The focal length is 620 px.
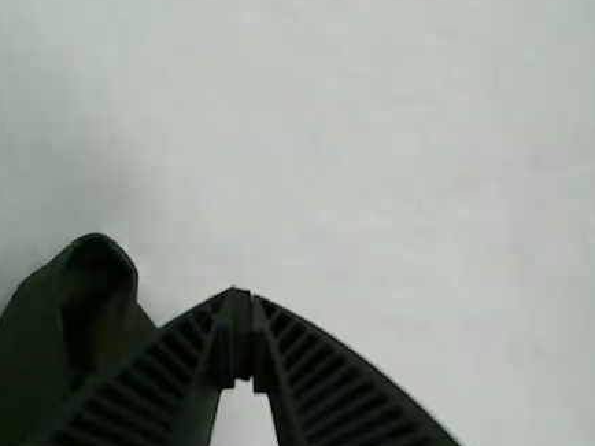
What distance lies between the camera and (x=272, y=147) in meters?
0.161

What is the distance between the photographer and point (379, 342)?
0.585 feet

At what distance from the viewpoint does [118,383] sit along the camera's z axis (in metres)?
0.096

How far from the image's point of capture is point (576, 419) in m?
0.184

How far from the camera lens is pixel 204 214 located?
0.546ft

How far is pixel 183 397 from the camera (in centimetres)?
9.7

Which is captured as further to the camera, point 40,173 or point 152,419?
point 40,173

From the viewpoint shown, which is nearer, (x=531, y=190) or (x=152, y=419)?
(x=152, y=419)

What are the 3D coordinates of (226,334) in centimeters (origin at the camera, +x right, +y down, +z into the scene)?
(-1.3, 2.1, 11.5)

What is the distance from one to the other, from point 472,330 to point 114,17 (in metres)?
0.126

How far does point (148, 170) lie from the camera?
16.3 centimetres

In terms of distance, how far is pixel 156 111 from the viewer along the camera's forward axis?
0.158 meters

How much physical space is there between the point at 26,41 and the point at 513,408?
0.167 m

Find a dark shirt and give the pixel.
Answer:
(37, 358)

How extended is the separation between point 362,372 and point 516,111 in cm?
8.9

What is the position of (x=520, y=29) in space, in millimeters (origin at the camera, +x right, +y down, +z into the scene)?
(54, -47, 151)

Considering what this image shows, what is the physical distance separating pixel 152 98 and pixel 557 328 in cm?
12.7
